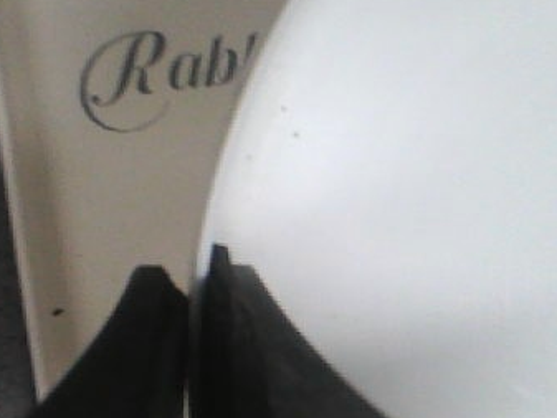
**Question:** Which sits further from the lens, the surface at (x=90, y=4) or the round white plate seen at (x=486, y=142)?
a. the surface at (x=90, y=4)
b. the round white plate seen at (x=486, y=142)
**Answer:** a

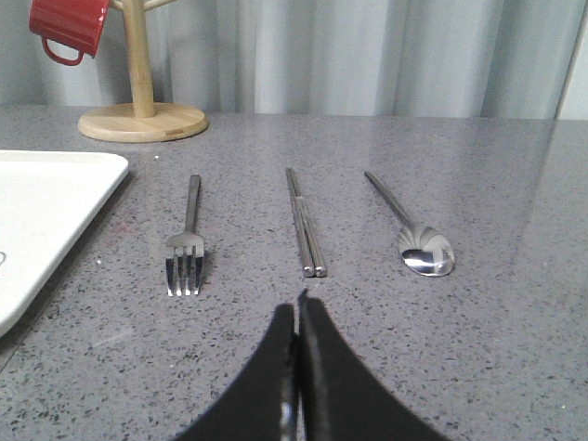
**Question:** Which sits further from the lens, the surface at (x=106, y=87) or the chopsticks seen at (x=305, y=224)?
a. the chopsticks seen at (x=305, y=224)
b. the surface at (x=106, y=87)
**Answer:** b

